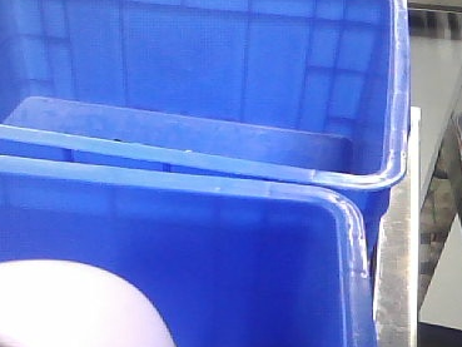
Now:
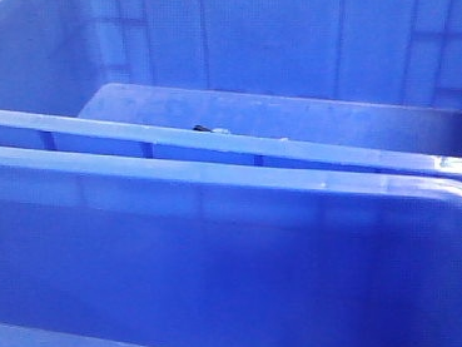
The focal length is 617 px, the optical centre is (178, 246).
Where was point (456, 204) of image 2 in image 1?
[322, 206]
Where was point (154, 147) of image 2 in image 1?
[75, 153]
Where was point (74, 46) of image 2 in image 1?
[0, 60]
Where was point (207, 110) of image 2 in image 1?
[125, 126]
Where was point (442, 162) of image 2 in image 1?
[316, 174]
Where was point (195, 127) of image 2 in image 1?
[114, 139]
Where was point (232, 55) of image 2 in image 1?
[149, 77]
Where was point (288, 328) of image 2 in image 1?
[190, 318]
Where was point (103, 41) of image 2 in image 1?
[28, 57]
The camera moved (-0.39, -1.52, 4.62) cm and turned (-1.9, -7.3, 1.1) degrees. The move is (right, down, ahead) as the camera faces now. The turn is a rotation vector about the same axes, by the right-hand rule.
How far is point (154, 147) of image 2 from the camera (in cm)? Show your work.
Same point in image 1: (75, 153)
Lens distortion: small
With the camera's turn undone = (75, 153) rotated by (1.9, 7.3, -1.1) degrees = (152, 135)
Parallax in y = 135 - 147 = -12 px
Pixels from centre = 135 - 246 = -111 px
Depth = (focal length × move down - pixels from centre × move ahead) / parallax = (617 × (-1.52) - (-111) × 4.62) / (-12) = (-937.84 - (-512.82)) / (-12) = -425.02 / (-12) = 35.4 cm
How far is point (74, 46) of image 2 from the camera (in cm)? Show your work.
Same point in image 1: (0, 60)
Lens distortion: small
With the camera's turn undone = (0, 60) rotated by (1.9, 7.3, -1.1) degrees = (78, 46)
Parallax in x = 78 - 74 = 4 px, too small to triangulate
Depth by eye ≈ 63.9 cm
